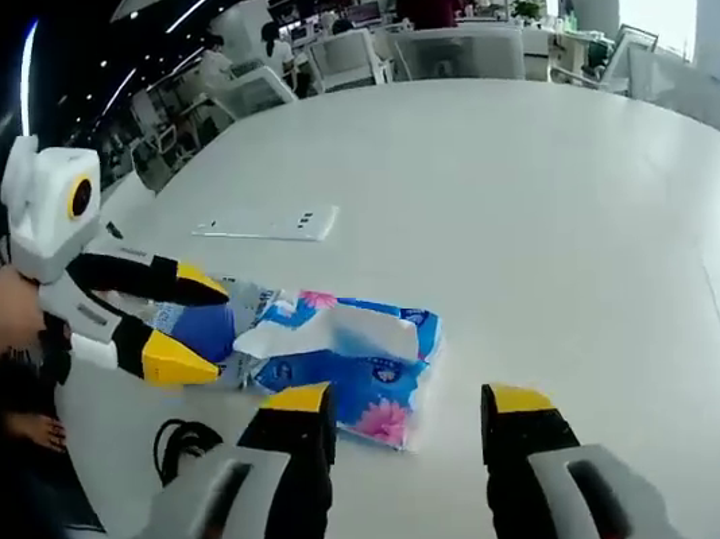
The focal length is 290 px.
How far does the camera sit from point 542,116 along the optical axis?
0.408 m

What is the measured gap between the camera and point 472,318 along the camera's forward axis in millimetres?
229

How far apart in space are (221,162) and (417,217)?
0.630 m

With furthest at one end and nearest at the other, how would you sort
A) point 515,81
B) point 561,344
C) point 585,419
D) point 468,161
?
point 515,81, point 468,161, point 561,344, point 585,419

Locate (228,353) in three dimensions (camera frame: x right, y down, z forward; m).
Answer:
(-0.142, 0.089, 0.273)

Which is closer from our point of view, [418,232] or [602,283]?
[602,283]

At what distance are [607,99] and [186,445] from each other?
1.037 metres

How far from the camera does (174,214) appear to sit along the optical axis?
58.0cm

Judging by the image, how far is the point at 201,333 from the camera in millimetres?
292

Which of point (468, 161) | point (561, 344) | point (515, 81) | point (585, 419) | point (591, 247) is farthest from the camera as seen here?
point (515, 81)

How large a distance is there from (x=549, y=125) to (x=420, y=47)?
507 mm

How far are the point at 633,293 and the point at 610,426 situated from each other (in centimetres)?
13.5

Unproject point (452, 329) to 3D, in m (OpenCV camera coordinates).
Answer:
(0.077, 0.052, 0.229)

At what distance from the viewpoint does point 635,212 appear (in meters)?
0.226

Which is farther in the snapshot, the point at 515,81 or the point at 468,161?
the point at 515,81

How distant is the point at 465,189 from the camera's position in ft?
1.083

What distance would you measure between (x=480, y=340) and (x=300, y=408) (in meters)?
0.176

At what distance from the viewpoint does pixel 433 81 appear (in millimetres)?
656

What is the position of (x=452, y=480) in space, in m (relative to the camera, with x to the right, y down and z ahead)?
(0.059, 0.152, 0.155)

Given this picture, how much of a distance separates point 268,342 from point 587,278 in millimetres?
285

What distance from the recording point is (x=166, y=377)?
133 mm

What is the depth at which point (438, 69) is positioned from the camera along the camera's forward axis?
67.7 centimetres

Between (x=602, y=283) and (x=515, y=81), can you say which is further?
(x=515, y=81)
